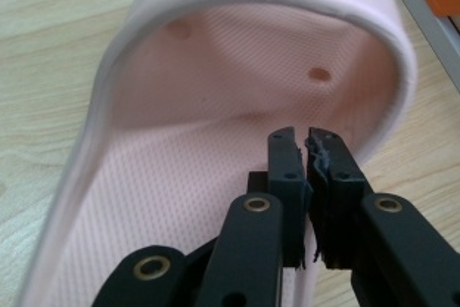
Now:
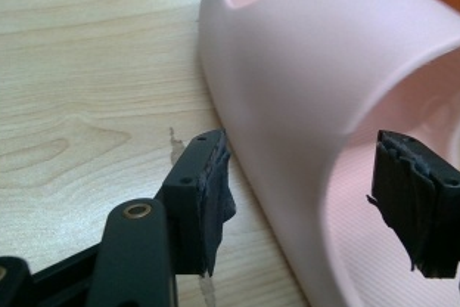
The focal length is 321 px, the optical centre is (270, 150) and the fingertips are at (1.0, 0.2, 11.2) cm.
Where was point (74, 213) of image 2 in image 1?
[17, 271]
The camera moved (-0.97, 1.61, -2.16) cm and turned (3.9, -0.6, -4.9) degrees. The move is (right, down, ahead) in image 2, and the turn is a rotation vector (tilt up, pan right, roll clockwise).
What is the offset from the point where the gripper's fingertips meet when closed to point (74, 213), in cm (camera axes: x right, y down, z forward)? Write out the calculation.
Same point in image 1: (17, 271)
Lens distortion: small
Corrected for the turn = (17, 271) rotated by (-3.9, 0.6, 4.9) degrees = (5, 273)
Parallax in x = 5 - 74 = -69 px
Pixels from centre = 5 - 270 = -265 px
Depth = (focal length · move right - pixels from centre · move ahead) / parallax = (321 · (-0.97) - (-265) · (-2.16)) / (-69) = (-311.37 - 572.4) / (-69) = -883.77 / (-69) = 12.8 cm
Right of the camera = (x - centre x) · depth / focal length = (74 - 270) · 12.8 / 321 = -7.8 cm
Down from the camera = (y - centre y) · depth / focal length = (213 - 150) · 12.8 / 321 = 2.5 cm
Offset = (right, down, depth) - fingertips = (-7.8, 2.5, 12.8) - (1.0, 0.2, 11.2) = (-8.8, 2.3, 1.6) cm
If I closed now, would that point be between the fingertips? no
